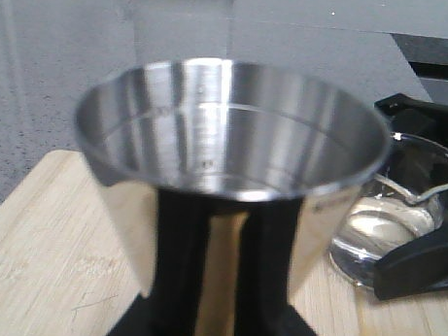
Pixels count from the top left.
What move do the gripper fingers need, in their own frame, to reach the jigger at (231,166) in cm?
0.4 cm to the right / 4.0 cm up / 0.7 cm back
